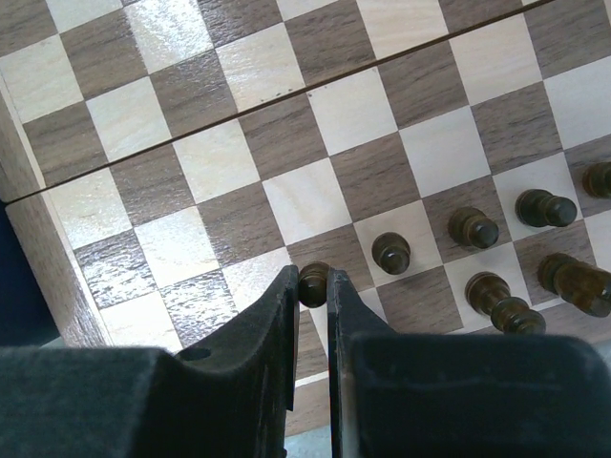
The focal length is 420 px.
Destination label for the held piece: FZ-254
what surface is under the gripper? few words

a wooden checkered board

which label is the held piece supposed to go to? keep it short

FZ-254

Estimate the real-world distance between the small dark brown wooden pawn located at column 313, row 282 and point column 403, row 254. Use cm.

3.8 cm.

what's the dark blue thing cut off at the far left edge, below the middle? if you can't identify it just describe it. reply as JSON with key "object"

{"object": "dark blue item, mostly out of frame"}

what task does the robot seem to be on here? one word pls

Chess

Camera-to-small dark brown wooden pawn located at column 313, row 282 range? Use cm.

13.4 cm.

